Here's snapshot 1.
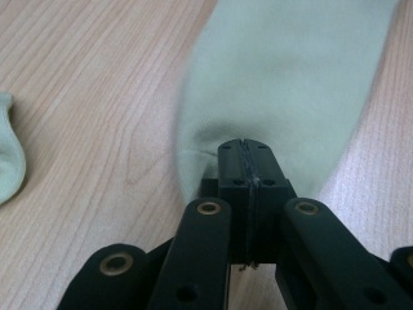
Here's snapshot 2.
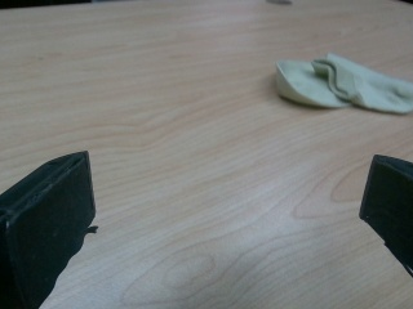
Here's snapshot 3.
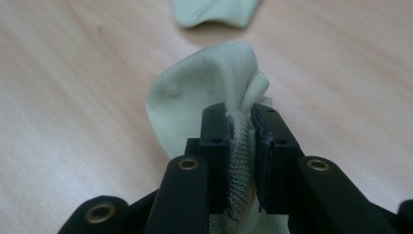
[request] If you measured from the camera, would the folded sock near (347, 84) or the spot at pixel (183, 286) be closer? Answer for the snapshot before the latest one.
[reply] the spot at pixel (183, 286)
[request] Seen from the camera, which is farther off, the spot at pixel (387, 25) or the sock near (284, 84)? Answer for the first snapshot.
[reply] the spot at pixel (387, 25)
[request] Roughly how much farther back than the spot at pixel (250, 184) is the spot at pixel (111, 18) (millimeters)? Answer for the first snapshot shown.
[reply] 83 mm
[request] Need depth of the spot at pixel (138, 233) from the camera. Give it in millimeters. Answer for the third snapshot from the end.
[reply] 108 mm
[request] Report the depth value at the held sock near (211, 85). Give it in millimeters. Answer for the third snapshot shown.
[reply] 117 mm
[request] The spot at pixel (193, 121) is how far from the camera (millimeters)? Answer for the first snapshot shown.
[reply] 104 mm
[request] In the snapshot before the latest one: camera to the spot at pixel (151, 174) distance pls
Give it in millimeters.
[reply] 177 mm
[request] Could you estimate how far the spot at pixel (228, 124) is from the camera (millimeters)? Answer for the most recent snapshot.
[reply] 91 mm
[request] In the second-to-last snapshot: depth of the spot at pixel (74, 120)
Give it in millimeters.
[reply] 216 mm
